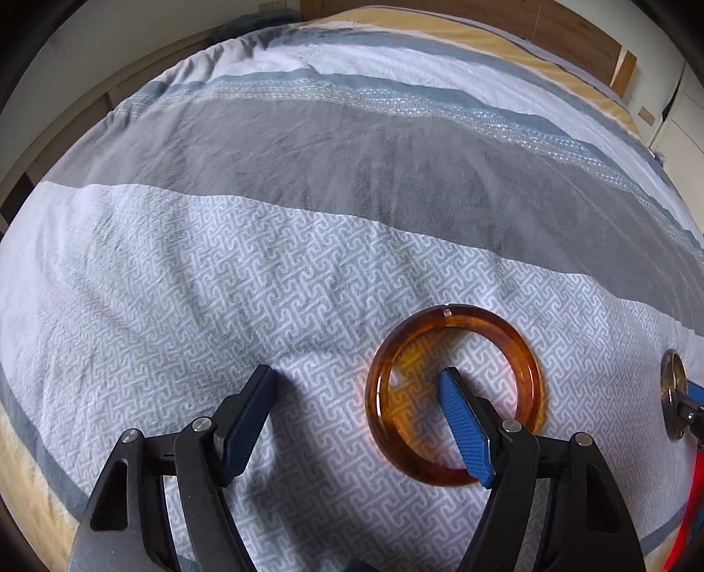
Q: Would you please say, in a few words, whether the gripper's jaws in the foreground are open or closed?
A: The jaws are open.
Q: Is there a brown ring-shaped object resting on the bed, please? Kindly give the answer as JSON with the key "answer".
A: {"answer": "yes"}
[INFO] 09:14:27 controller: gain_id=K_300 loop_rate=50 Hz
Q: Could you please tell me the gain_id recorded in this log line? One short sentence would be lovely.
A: The gain_id is K_300.
Q: Can you tell if the striped bedspread seen at (308, 154) is more than 20 centimeters away from the camera? Answer yes or no.
A: No
Q: Pixel (228, 298) — depth in centimeters? Answer in a sentence.
A: Seen from the camera, pixel (228, 298) lies at a depth of 10.4 centimeters.
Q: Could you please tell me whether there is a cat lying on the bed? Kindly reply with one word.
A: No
